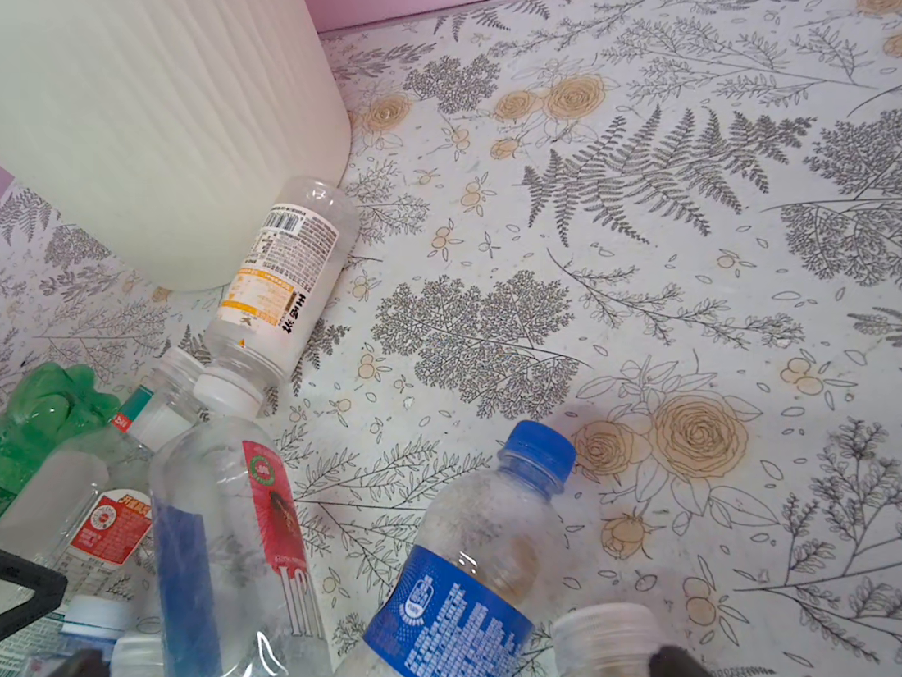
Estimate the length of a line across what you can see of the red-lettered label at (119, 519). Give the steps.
True size ≈ 4.3 cm
Edges: (95, 557), (137, 492)
Size in the image = √((137 − 95)² + (557 − 492)²) = 77 px
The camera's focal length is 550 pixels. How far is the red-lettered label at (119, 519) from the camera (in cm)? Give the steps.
Depth = focal length × true size ÷ size in the image = 550 × 4.3 ÷ 77 = 30.7 cm
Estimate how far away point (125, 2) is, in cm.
26.9
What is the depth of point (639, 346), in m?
0.285
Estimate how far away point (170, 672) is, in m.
0.236
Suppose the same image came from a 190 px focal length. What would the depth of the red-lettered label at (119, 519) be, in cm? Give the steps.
Depth = focal length × true size ÷ size in the image = 190 × 4.3 ÷ 77 = 10.6 cm
